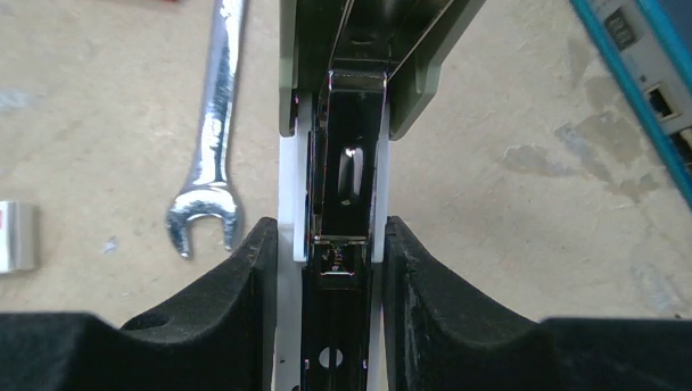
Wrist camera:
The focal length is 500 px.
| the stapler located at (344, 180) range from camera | 11.0 cm. |
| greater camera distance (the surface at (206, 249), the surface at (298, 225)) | The surface at (206, 249). |
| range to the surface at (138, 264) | 21.8 cm. |
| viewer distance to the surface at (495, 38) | 23.1 cm. |
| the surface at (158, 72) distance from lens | 22.8 cm. |
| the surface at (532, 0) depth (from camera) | 23.3 cm. |
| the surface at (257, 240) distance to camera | 12.1 cm. |
